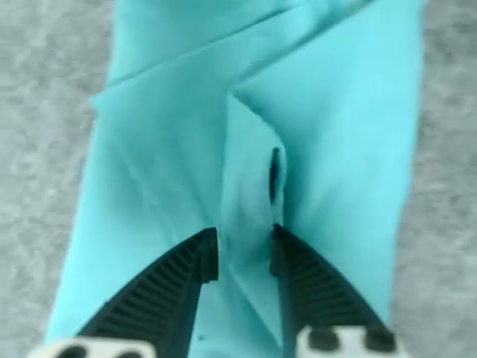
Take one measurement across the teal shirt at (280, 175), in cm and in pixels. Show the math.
Actual size ≈ 13.2 cm
Opposite edges: (89, 154), (407, 190)
Size in pixels = √((407 - 89)² + (190 - 154)²) = 320 px
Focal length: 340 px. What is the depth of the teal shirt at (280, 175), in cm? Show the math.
Distance from the camera = focal length × actual size / size in pixels = 340 × 13.2 / 320 = 14.0 cm
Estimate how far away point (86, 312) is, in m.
0.158
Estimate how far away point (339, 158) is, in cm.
12.6
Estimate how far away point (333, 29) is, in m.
0.119
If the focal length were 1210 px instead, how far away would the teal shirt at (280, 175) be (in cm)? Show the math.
Distance from the camera = focal length × actual size / size in pixels = 1210 × 13.2 / 320 = 49.9 cm
